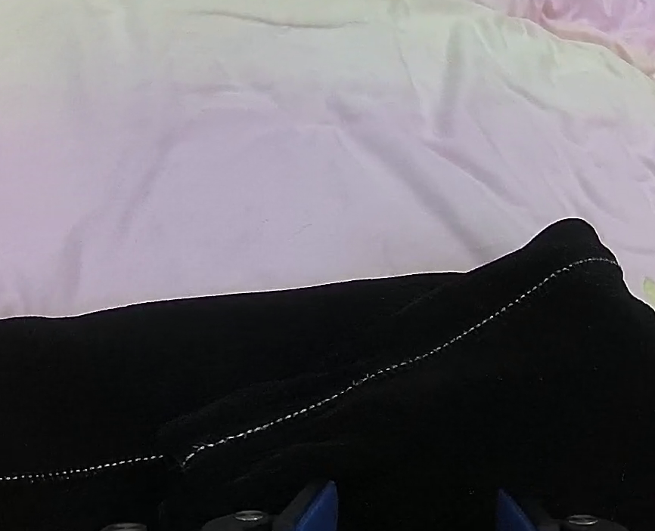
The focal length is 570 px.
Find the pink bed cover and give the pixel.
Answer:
[261,122]

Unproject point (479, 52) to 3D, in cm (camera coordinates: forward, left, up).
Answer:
(41.8, -11.6, 17.7)

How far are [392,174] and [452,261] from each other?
63 millimetres

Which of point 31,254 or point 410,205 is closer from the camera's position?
point 31,254

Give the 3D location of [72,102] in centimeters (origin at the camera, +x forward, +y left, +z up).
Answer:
(27.0, 13.8, 9.1)

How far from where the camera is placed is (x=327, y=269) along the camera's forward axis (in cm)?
24.0

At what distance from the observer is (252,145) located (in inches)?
11.05

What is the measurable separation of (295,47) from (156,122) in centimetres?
12.0

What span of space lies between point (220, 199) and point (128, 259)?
5.4 centimetres

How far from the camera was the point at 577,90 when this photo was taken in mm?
435

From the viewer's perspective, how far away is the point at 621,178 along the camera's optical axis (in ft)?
1.192

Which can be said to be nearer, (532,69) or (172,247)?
(172,247)

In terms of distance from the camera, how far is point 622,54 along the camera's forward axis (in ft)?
1.824

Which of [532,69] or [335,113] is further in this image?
[532,69]

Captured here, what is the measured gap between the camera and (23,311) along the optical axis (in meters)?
0.190

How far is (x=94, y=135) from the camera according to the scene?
25.9cm

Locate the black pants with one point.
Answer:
(336, 387)

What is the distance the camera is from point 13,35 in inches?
11.62

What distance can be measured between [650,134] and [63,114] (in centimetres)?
44.8
